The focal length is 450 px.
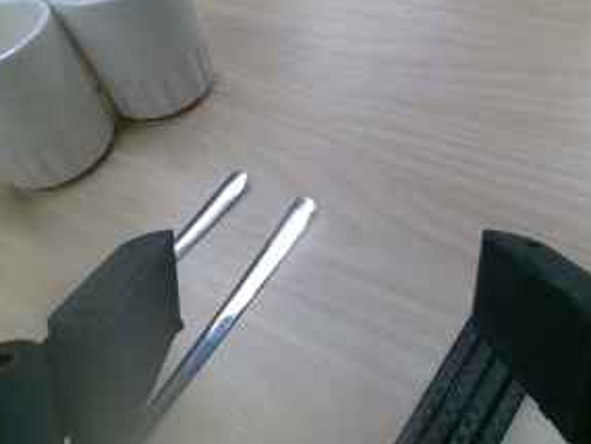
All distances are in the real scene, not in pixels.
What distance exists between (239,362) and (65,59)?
0.149 metres

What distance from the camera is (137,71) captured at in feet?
0.696

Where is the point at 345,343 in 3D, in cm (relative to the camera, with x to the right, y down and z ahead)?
(1.7, 4.2, 15.4)

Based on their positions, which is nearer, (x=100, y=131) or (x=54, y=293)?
(x=54, y=293)

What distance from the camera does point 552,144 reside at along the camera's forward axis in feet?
0.632

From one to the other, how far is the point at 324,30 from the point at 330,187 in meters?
0.123

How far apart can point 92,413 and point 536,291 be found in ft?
0.247

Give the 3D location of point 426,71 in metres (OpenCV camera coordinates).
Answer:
(0.067, -0.077, 0.233)

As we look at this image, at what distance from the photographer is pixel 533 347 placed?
7.9 centimetres

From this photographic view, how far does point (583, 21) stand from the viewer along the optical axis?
238mm

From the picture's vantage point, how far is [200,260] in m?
0.183

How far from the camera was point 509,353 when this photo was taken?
0.284 ft

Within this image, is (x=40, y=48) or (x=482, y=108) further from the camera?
(x=482, y=108)

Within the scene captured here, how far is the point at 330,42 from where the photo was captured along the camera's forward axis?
260mm

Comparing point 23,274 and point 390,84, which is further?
point 390,84

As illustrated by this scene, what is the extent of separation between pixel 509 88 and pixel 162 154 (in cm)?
17.1

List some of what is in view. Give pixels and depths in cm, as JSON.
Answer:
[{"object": "flat black carbon strip", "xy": [444, 407], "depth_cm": 13.5}, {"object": "desk", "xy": [494, 96], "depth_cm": 21.5}]

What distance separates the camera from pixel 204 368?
15.6cm
